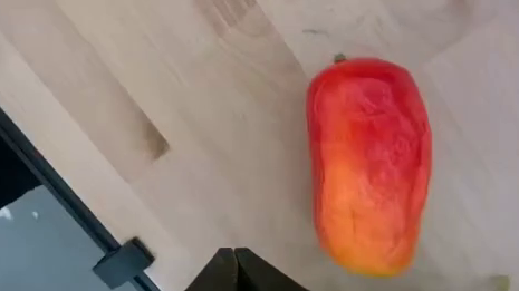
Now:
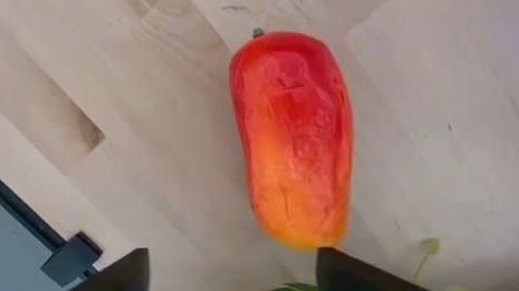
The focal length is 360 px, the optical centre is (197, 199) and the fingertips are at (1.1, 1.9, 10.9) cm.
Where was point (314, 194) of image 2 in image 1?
[385, 221]
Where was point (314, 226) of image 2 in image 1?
[381, 253]
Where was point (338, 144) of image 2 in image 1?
[416, 173]
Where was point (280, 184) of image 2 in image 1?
[351, 209]
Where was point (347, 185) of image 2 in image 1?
[420, 215]
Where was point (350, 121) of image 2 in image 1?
[430, 151]
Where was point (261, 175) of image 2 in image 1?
[332, 198]
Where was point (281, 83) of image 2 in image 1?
[363, 109]
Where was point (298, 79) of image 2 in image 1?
[381, 106]
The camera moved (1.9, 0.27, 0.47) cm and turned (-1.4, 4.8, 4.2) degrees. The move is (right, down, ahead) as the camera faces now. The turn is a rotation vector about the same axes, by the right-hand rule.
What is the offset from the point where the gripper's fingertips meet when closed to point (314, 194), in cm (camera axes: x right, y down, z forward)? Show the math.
Match in image 1: (385, 221)
Lens distortion: small
Corrected for the turn = (385, 221) rotated by (1.4, -4.8, -4.2) degrees = (349, 199)
Shift in x = 349 − 314 = 35 px
Pixels from centre = 349 − 197 = 152 px
Depth = (focal length × move right − pixels from centre × move ahead) / shift = (360 × 1.9 − 152 × 0.47) / 35 = (684 − 71.44) / 35 = 612.56 / 35 = 17.5 cm
Right of the camera = (x − centre x) × depth / focal length = (314 − 197) × 17.5 / 360 = 5.7 cm
Down from the camera = (y − centre y) × depth / focal length = (194 − 199) × 17.5 / 360 = -0.2 cm
Offset = (right, down, depth) − fingertips = (5.7, -0.2, 17.5) − (1.1, 1.9, 10.9) = (4.6, -2.1, 6.6) cm
Between the fingers? no
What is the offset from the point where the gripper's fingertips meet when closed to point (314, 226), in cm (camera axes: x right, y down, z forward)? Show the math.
Match in image 1: (381, 253)
Lens distortion: small
Corrected for the turn = (381, 253) rotated by (1.4, -4.8, -4.2) degrees = (347, 230)
Shift in x = 347 − 314 = 33 px
Pixels from centre = 347 − 197 = 150 px
Depth = (focal length × move right − pixels from centre × move ahead) / shift = (360 × 1.9 − 150 × 0.47) / 33 = (684 − 70.5) / 33 = 613.5 / 33 = 18.6 cm
Right of the camera = (x − centre x) × depth / focal length = (314 − 197) × 18.6 / 360 = 6.0 cm
Down from the camera = (y − centre y) × depth / focal length = (226 − 199) × 18.6 / 360 = 1.4 cm
Offset = (right, down, depth) − fingertips = (6.0, 1.4, 18.6) − (1.1, 1.9, 10.9) = (4.9, -0.5, 7.7) cm
Between the fingers? no
